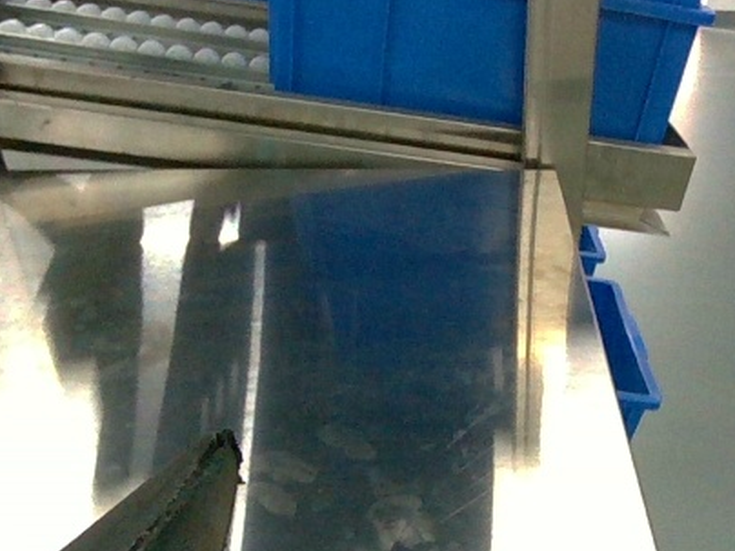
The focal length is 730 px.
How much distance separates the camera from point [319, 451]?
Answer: About 40.1 cm
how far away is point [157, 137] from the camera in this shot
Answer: About 79.0 cm
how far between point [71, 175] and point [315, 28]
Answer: About 29.6 cm
